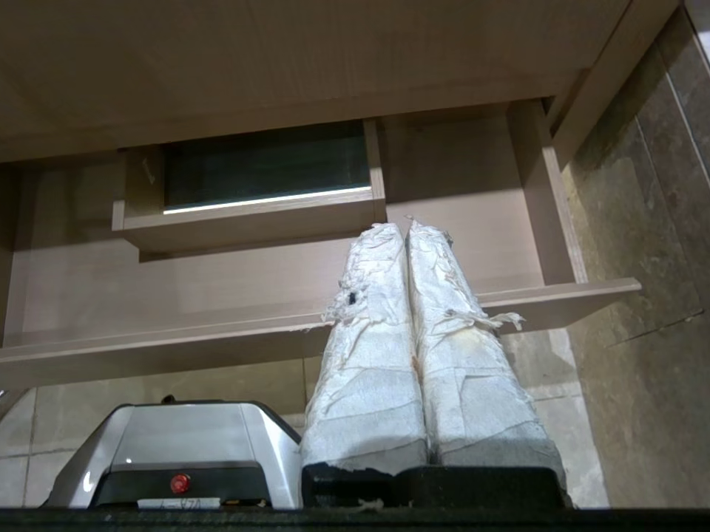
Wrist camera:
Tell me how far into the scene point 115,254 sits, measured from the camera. about 32.8 inches
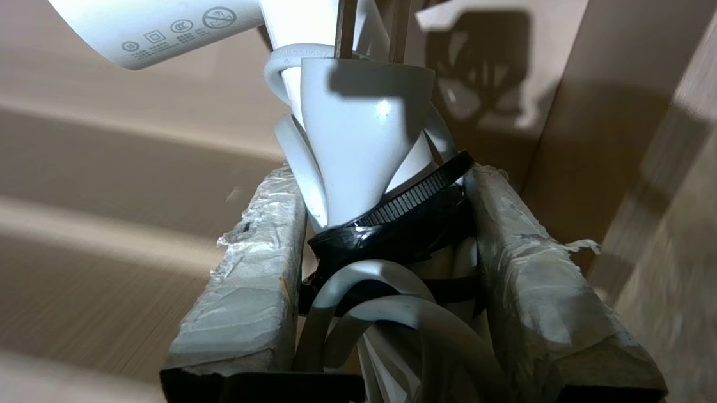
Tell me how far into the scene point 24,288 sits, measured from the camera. about 7.6 inches
